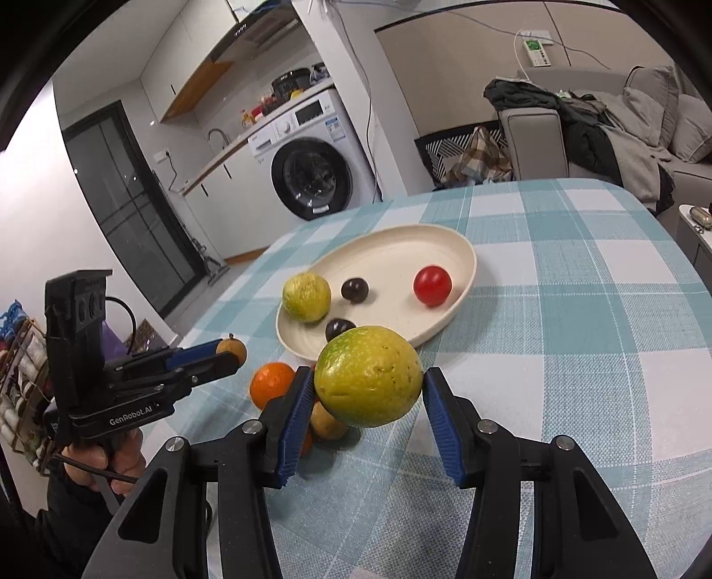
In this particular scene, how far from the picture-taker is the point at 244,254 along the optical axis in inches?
83.19

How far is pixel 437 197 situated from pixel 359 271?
21.9 centimetres

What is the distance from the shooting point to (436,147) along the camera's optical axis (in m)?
1.38

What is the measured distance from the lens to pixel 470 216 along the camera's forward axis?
1.082ft

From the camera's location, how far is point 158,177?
64.00 inches

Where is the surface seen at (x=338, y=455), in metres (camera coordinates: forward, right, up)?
(0.155, -0.019, -0.094)

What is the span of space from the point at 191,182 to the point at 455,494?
2.48 meters

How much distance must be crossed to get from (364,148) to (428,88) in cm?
64.9

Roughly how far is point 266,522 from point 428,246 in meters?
0.28

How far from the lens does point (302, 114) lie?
1022mm

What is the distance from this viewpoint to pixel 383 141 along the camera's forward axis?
105.3 cm

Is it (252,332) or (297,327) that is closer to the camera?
(297,327)

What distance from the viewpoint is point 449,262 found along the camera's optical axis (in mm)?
254

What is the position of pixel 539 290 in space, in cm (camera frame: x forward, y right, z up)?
(19.2, 13.9, 1.4)

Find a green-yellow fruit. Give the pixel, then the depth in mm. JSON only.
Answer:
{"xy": [368, 377], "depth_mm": 103}

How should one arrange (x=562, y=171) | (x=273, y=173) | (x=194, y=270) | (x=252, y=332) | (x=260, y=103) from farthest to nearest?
(x=194, y=270) → (x=260, y=103) → (x=273, y=173) → (x=562, y=171) → (x=252, y=332)

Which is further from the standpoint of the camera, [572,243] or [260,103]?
[260,103]

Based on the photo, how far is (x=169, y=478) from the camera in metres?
0.05
